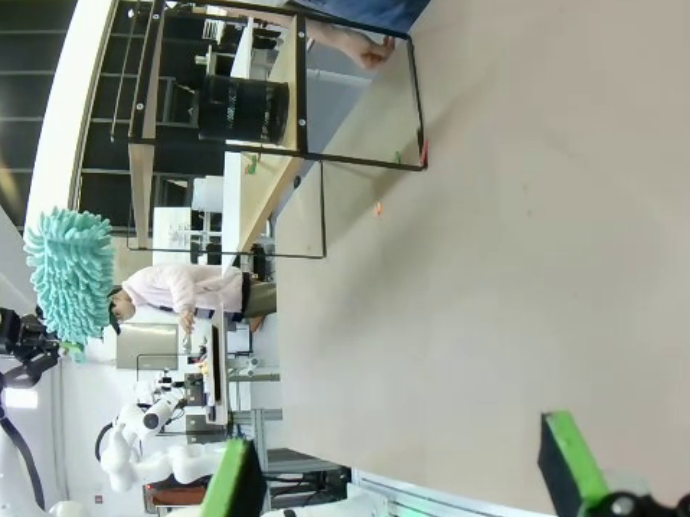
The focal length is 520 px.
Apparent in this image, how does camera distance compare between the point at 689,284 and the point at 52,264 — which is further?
the point at 52,264

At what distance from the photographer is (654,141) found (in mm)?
303

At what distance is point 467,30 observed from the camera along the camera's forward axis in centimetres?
52.8

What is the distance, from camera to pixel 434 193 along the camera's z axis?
1.953 feet

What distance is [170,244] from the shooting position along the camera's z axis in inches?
200.41

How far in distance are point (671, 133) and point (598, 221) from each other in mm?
90

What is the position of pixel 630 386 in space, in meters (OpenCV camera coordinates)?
(0.198, 0.089, 0.317)

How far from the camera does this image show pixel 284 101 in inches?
24.36

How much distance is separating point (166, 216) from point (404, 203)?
16.422 ft

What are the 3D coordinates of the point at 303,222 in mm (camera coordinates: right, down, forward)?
(-92, -79, 1133)

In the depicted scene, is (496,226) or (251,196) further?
(251,196)

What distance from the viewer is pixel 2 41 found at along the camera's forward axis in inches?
188.29

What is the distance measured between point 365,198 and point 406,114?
0.547 feet

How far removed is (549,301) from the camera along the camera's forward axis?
404mm

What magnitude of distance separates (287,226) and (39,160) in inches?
205.97

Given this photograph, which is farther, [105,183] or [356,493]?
[105,183]

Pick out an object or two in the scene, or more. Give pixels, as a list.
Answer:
- shelf (353, 28)

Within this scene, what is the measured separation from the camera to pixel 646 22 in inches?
11.92
